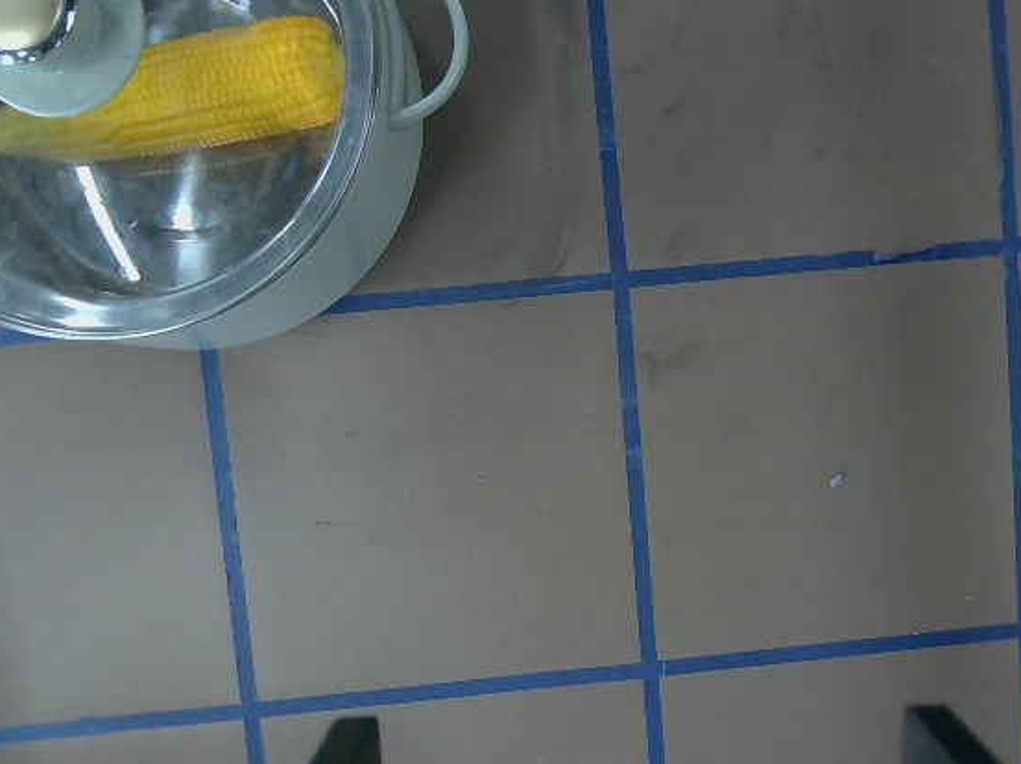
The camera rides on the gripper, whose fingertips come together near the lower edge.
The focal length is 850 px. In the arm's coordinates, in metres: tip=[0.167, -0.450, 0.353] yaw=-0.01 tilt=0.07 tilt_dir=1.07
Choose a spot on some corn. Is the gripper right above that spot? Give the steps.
Corn: pixel (180, 91)
Going straight down, the gripper lands at: (573, 493)
Offset right in the picture ≈ -0.184 m
Offset up in the picture ≈ 0.204 m
Picture right, in the arm's axes = (cos(yaw), sin(yaw)) = (cos(-0.01), sin(-0.01)) = (1.000, -0.010)
Picture up, in the arm's axes = (-sin(yaw), cos(yaw)) = (0.010, 1.000)
Move = offset right × picture right + offset up × picture up = -0.184 × (1.000, -0.010) + 0.204 × (0.010, 1.000) = (-0.182, 0.206) m
Goal = tip + move = (0.167, -0.450) + (-0.182, 0.206) = (-0.015, -0.244) m
Length of the move = √((-0.182)² + 0.206²) = 0.275 m
Lined up (within 0.02 m)? 0.275 ≥ 0.02, so no
